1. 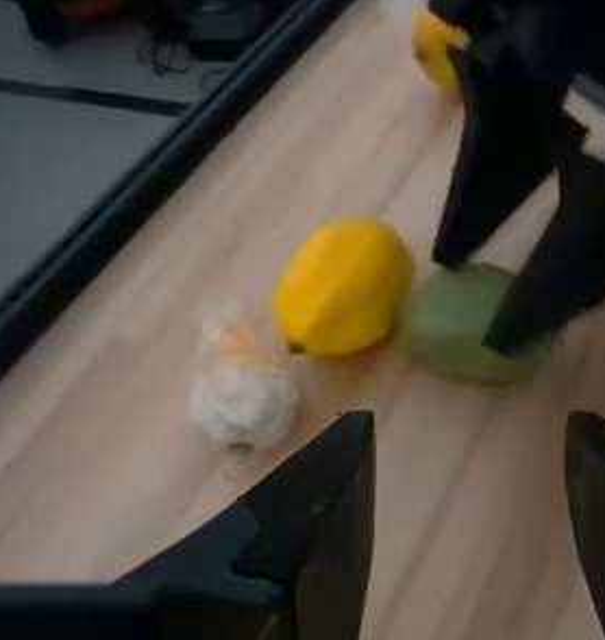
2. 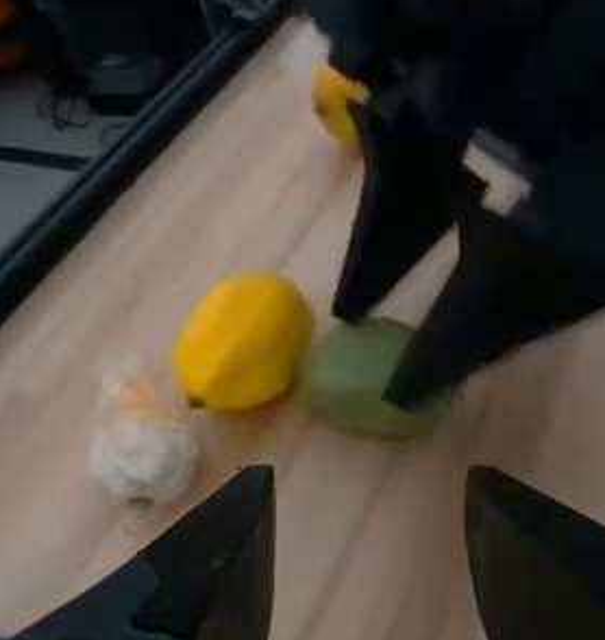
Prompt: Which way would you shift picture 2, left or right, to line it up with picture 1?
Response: Right

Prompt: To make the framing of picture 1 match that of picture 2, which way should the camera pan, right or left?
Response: Right

